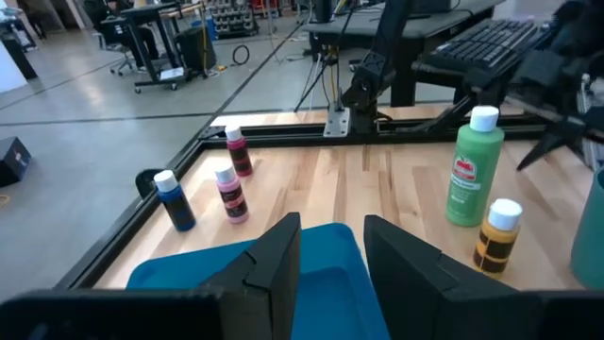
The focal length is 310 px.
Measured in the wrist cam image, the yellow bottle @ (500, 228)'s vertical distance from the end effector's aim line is 10.4 cm down.
